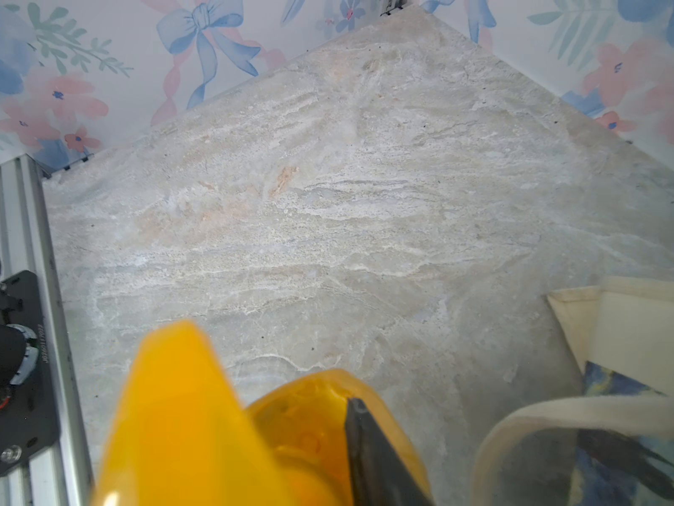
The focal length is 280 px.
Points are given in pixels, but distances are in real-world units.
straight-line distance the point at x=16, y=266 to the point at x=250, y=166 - 32.4 cm
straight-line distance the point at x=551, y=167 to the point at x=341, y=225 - 27.7 cm
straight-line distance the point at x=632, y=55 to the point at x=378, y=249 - 38.6 cm
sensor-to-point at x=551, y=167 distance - 40.2 cm
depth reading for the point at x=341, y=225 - 35.4 cm
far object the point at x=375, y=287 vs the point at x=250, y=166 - the point at x=250, y=166
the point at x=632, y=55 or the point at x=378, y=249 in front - the point at x=378, y=249
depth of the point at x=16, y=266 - 30.7 cm
